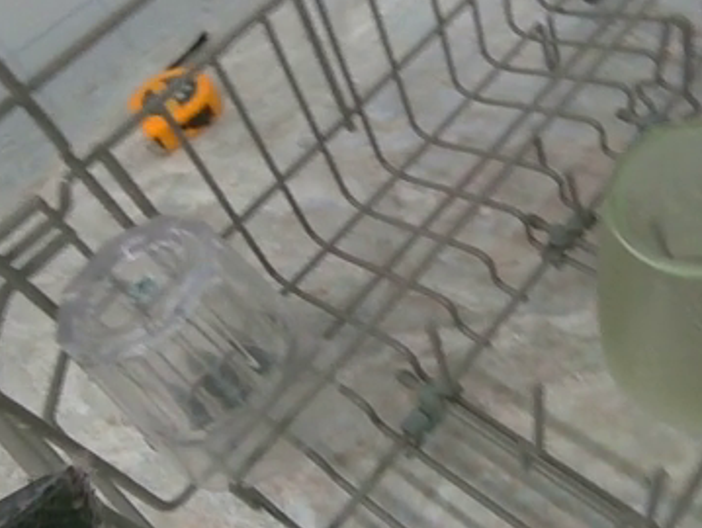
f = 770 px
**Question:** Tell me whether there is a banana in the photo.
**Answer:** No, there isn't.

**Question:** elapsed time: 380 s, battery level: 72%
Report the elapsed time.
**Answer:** 380 s

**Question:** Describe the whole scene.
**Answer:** A grey wire dish rack stands on a pale, mottled surface, with a clear cup upside down on the left and a frosted green cup partly in view on the right. An orange and black object, which looks like a tape measure, lies beyond the rack. A dark piece of something shows in the bottom left corner.

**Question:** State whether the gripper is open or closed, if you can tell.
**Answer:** Can't tell; too little of it is visible.

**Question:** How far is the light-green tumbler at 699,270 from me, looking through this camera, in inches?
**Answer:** 8.3

